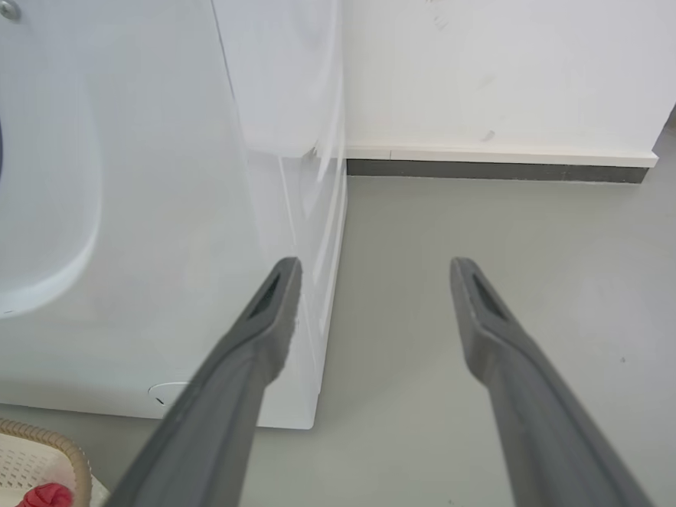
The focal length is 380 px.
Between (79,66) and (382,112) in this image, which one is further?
(382,112)

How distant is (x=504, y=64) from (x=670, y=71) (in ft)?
1.030

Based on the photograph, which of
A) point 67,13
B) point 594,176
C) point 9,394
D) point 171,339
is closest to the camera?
point 67,13

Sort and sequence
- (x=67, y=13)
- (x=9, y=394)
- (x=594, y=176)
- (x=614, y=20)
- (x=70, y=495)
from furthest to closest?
(x=594, y=176) → (x=614, y=20) → (x=9, y=394) → (x=70, y=495) → (x=67, y=13)

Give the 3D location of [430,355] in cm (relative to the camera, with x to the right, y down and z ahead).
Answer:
(13.5, 14.9, 54.2)

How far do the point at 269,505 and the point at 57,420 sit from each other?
0.297 metres

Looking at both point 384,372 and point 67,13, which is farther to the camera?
point 384,372

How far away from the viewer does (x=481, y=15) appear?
63.0 centimetres

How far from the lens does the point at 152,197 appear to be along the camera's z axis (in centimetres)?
21.8

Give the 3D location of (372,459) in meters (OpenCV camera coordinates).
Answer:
(0.041, 0.247, 0.449)

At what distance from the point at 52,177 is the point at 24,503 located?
1.184ft

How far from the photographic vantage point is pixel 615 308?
573 millimetres

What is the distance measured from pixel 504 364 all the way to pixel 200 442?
2.32 inches

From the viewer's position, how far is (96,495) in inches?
13.28

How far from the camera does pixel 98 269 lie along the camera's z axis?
10.60 inches

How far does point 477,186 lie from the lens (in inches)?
32.62

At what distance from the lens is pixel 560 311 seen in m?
0.579

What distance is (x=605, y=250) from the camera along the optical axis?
665 mm

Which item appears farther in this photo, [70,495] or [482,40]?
[482,40]

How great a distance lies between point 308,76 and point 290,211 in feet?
0.473

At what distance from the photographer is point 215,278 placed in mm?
264

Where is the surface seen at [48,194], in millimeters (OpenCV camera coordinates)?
(-187, -38, 253)

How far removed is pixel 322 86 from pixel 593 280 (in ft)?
1.809
